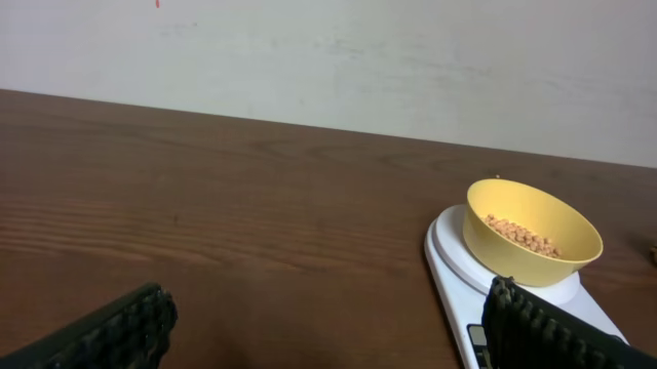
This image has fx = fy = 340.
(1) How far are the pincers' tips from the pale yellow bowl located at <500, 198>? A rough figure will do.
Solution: ~33 cm.
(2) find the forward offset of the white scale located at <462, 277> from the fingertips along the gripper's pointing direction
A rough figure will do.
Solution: ~17 cm.
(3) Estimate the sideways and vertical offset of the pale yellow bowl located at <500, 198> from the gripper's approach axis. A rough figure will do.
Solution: 18 cm to the right, 10 cm down.
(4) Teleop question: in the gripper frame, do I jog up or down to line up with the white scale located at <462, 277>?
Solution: Down.
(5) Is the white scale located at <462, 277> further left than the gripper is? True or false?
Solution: False.
